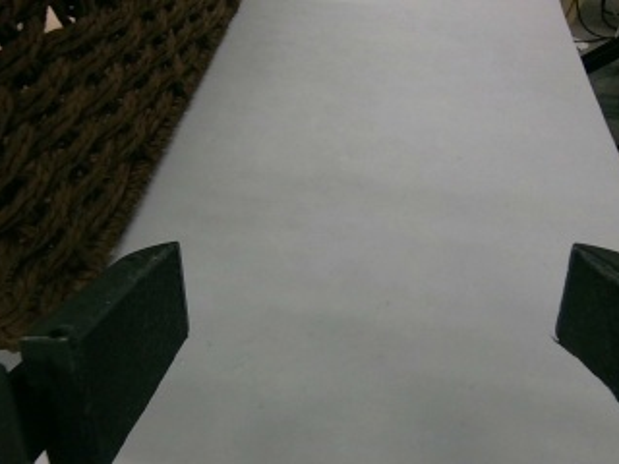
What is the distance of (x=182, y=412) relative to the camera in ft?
0.417

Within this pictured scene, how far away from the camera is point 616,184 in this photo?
176mm

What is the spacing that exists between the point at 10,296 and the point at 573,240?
19.0cm

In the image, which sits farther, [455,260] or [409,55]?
[409,55]

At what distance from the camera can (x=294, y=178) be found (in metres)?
0.182

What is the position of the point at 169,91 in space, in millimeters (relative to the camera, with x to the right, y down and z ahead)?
(-63, -64, 194)

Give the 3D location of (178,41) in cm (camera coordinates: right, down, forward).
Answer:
(-6.0, -8.9, 19.8)

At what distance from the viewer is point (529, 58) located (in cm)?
23.4

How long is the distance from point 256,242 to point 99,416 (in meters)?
0.103

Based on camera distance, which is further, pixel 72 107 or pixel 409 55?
pixel 409 55

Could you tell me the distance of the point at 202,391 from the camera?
0.130 meters

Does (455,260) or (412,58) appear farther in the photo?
(412,58)

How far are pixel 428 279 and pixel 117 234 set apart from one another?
0.383ft

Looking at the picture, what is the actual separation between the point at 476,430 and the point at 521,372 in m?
0.025

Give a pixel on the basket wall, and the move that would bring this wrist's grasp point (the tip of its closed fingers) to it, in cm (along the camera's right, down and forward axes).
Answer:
(31, 163), offset (-9.4, -2.6, 1.1)

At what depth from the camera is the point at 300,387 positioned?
130 millimetres

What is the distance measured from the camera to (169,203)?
0.175m

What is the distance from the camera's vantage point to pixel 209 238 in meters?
0.165
